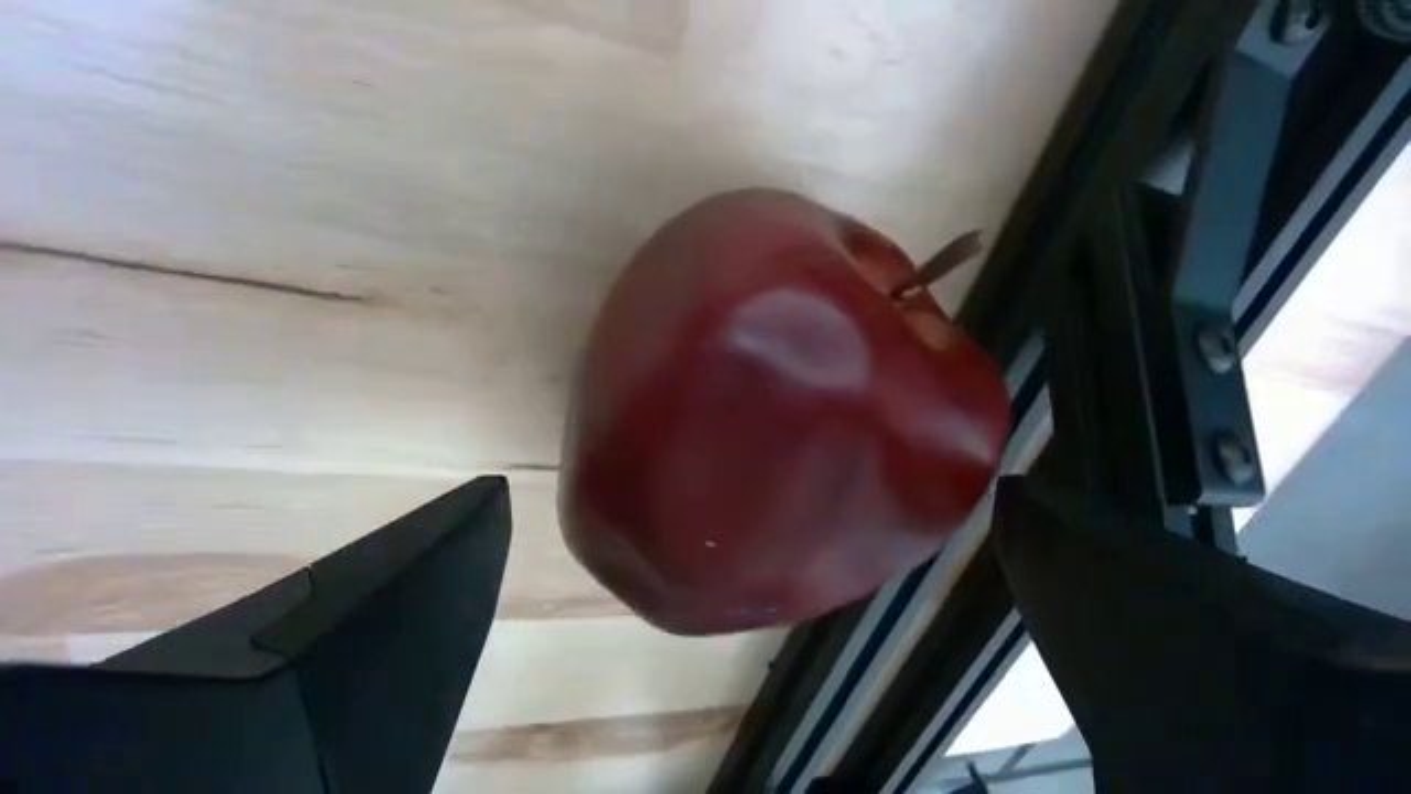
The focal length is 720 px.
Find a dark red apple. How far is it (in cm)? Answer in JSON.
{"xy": [772, 420], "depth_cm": 9.4}
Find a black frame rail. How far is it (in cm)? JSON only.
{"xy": [1103, 331], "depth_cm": 13.3}
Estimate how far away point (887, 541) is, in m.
0.11
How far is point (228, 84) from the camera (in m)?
0.10
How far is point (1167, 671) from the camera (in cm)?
7.7
